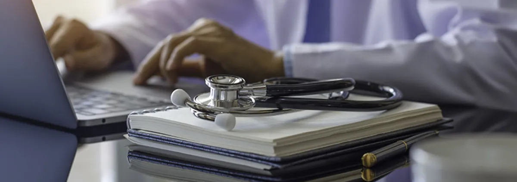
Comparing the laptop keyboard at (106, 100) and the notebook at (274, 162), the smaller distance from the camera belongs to the notebook.
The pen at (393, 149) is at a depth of 66.5 centimetres.
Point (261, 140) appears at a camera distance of 61.0 centimetres.
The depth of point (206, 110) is 67.1 centimetres.
